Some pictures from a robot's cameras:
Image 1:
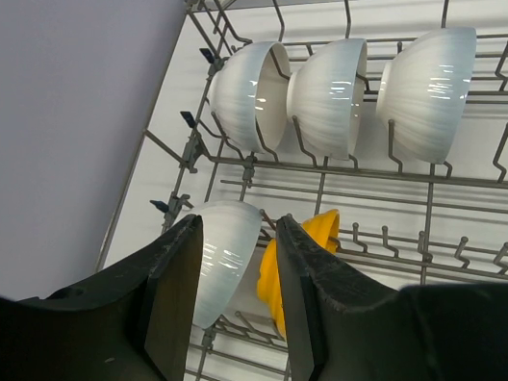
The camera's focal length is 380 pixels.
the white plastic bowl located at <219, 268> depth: 293 mm
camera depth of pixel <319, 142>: 351 mm
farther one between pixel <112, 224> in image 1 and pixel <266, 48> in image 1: Pixel <112, 224> in image 1
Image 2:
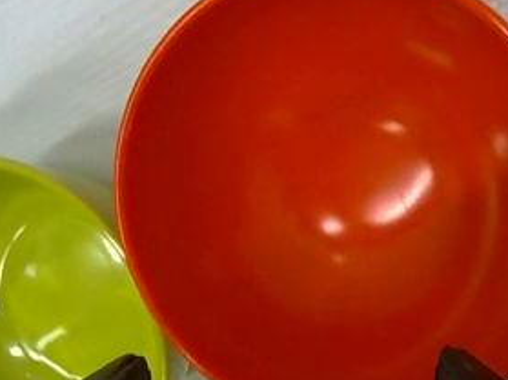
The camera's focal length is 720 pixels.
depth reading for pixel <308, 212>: 208 mm
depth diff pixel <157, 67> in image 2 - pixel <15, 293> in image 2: -88 mm
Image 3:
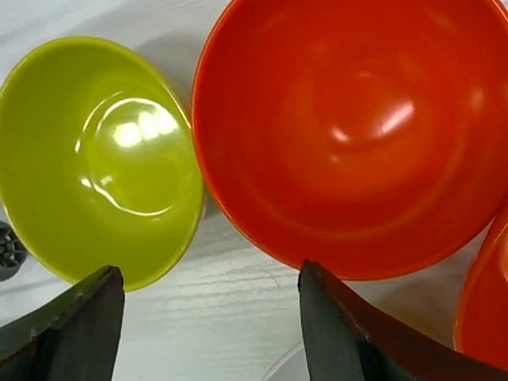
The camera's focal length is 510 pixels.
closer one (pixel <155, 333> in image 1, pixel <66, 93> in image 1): Pixel <155, 333> in image 1
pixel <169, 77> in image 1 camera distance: 571 mm
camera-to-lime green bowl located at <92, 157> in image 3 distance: 266 mm
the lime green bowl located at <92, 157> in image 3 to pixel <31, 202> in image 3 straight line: 38 mm
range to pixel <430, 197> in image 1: 380 mm
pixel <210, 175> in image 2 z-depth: 203 mm
